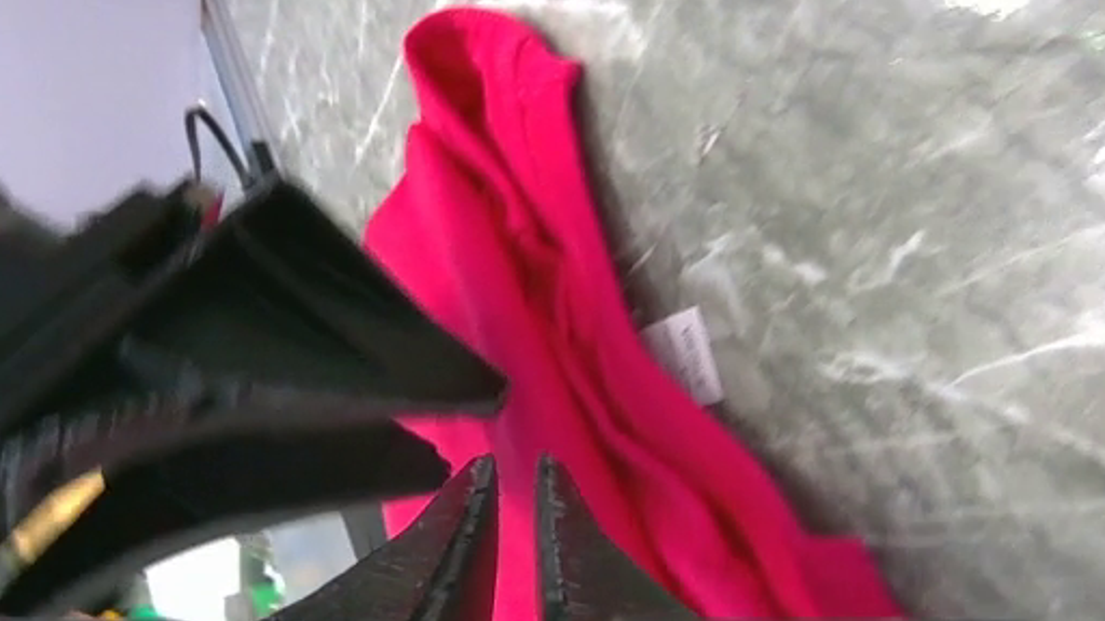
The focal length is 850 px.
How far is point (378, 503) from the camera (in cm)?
24.8
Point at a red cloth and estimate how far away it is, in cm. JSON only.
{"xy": [488, 233], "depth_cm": 26.1}
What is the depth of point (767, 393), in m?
0.194
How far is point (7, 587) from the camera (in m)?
0.195
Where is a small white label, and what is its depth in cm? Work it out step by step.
Position in the image: (680, 343)
Edges: (668, 317), (707, 403)
Span in the image = sqrt((707 - 668)^2 + (403 - 317)^2) = 94 px
Physical span ≈ 2.5 cm
Depth = focal length * physical span / span in the image = 850 * 2.5 / 94 = 22.6 cm
